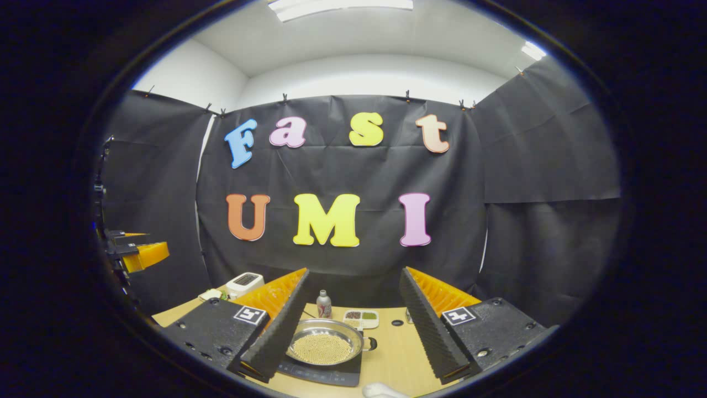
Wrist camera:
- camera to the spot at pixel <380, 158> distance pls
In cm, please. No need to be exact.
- 92 centimetres
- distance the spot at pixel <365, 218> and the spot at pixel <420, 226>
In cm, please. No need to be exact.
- 28 centimetres
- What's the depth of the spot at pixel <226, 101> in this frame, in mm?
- 1035 millimetres
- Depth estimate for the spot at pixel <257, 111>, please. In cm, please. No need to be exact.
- 97 centimetres
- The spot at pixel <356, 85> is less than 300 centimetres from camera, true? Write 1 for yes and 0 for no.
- 1
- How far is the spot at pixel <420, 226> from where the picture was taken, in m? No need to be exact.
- 0.83 metres
